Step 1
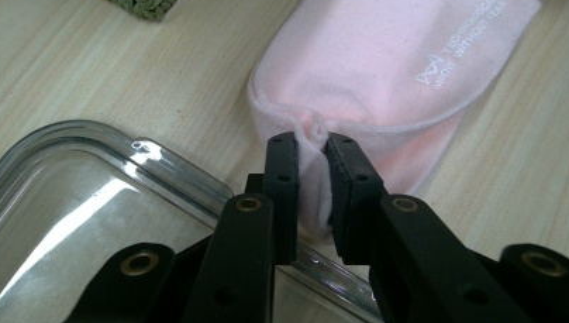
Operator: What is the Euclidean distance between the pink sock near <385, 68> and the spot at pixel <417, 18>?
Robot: 0.025 m
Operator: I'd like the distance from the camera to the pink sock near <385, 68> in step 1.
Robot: 0.112 m
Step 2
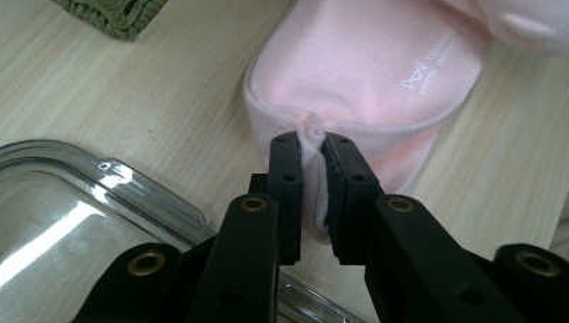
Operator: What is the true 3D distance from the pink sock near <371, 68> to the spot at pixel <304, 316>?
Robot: 0.094 m
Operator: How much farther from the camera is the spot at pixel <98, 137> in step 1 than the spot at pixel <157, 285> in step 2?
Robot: 0.063 m
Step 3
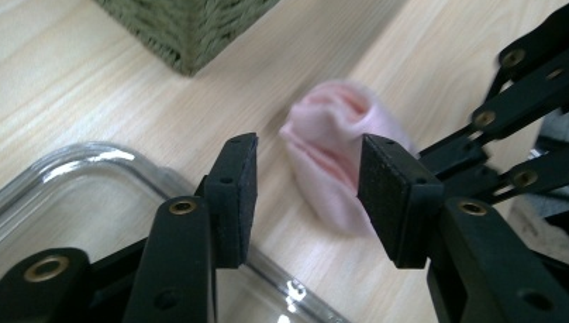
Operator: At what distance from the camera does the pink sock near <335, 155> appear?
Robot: 0.134 m
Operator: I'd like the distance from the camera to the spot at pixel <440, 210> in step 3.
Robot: 0.070 m
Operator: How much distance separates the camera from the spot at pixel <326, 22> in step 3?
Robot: 0.189 m
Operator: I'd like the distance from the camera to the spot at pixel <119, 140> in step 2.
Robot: 0.116 m
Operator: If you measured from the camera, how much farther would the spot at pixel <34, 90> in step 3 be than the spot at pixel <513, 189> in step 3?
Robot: 0.024 m
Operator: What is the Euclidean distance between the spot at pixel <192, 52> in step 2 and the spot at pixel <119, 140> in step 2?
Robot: 0.045 m
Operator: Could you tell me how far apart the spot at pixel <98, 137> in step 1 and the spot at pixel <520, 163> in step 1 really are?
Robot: 0.167 m
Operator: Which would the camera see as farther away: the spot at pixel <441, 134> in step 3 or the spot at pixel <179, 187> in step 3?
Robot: the spot at pixel <441, 134> in step 3
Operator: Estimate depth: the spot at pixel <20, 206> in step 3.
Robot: 0.119 m
